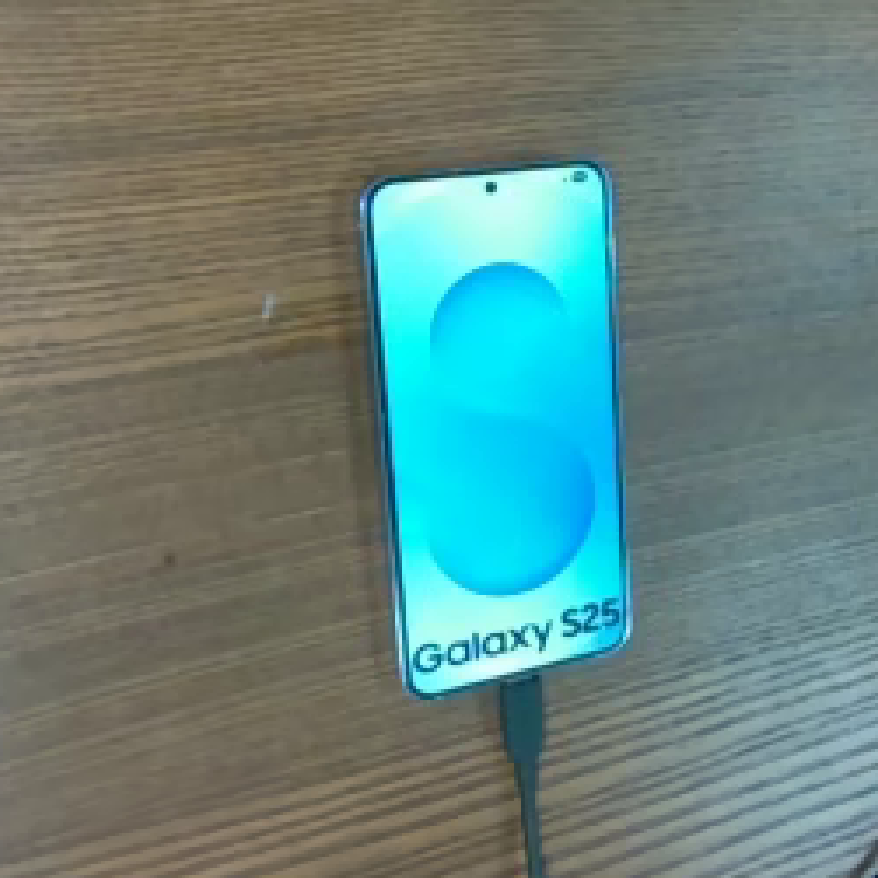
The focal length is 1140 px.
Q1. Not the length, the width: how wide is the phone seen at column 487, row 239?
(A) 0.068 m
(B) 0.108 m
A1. A

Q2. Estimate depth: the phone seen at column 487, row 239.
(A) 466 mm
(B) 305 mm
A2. B

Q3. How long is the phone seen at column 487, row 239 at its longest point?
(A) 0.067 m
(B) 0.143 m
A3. B

